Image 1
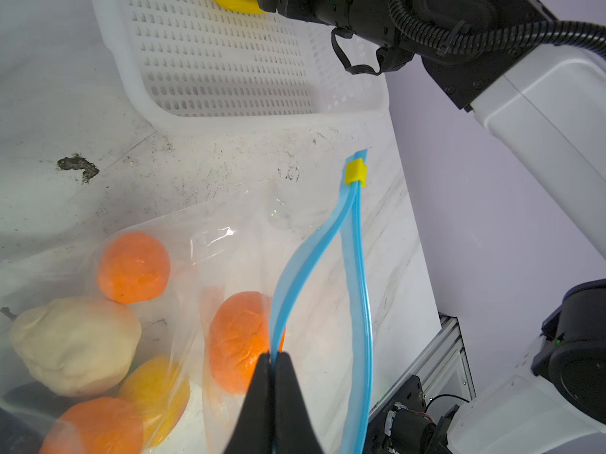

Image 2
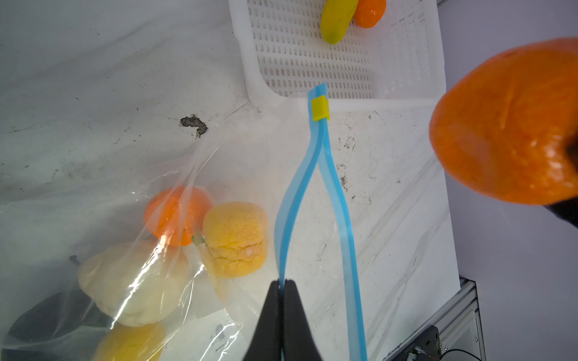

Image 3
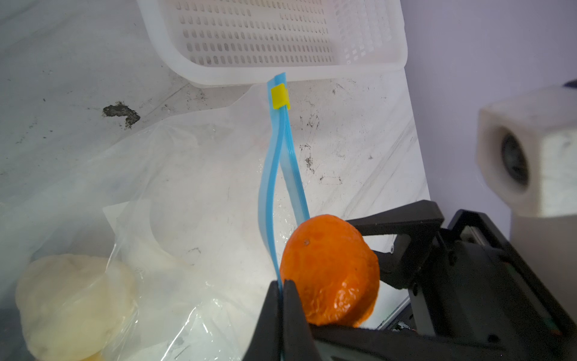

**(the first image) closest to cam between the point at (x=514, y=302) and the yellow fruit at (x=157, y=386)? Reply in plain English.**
The yellow fruit at (x=157, y=386), it seems.

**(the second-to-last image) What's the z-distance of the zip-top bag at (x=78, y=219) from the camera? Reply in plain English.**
Maybe 20.1 cm.

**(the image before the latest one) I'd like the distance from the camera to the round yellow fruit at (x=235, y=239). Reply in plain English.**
It's roughly 16.1 cm from the lens.

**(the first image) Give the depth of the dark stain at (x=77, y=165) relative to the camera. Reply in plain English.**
I'd say 22.4 cm.

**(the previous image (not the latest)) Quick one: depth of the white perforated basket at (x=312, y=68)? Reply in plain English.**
33.7 cm or so.

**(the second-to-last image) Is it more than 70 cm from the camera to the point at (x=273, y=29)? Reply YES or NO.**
NO

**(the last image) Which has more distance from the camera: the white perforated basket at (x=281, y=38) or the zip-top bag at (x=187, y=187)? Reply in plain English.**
I'd go with the white perforated basket.

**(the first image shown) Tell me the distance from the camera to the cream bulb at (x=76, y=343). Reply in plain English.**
The camera is 16.2 cm from the cream bulb at (x=76, y=343).

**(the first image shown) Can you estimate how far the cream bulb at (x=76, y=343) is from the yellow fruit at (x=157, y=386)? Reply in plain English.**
It's about 7.1 cm.

